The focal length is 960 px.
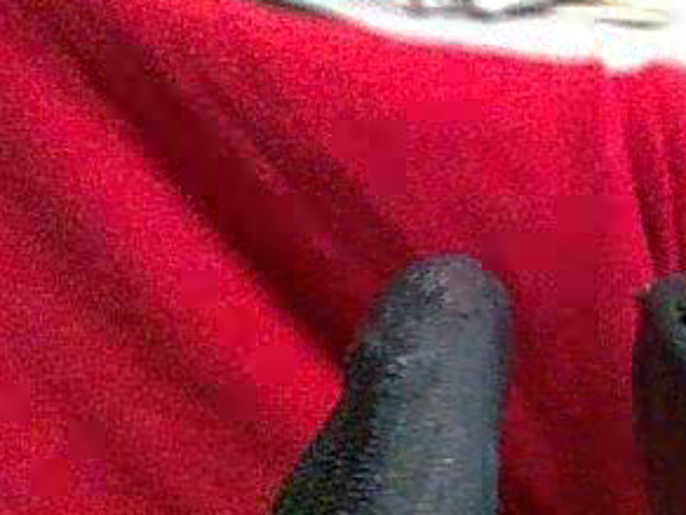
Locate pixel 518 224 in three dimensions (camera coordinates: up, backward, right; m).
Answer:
(0.004, -0.109, 0.020)

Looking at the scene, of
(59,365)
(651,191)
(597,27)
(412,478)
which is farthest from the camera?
(597,27)

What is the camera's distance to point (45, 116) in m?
0.13

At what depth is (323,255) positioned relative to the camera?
4.64 inches

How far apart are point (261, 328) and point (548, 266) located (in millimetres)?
37

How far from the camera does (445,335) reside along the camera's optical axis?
0.252ft

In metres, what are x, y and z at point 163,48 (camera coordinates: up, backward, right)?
(0.025, -0.119, -0.021)

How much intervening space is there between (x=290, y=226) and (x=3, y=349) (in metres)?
0.04

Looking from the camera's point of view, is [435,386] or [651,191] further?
[651,191]

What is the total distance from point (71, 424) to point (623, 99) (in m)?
0.08

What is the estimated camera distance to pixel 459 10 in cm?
69.0

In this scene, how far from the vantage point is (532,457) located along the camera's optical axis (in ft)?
0.36

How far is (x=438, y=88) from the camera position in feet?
0.37

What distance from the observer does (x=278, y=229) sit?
4.73 inches

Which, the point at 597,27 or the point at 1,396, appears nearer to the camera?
the point at 1,396

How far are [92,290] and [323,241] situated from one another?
0.03m

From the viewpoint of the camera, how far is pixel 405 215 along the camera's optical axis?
0.11 metres

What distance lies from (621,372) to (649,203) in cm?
1.9

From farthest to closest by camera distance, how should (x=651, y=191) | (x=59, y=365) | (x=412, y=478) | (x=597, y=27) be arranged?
(x=597, y=27)
(x=59, y=365)
(x=651, y=191)
(x=412, y=478)

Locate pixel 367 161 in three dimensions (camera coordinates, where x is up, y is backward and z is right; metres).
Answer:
(0.011, -0.114, 0.003)

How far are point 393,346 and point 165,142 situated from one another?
0.06 meters

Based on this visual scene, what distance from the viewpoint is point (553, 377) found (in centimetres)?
10.8

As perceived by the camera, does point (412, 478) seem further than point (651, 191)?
No
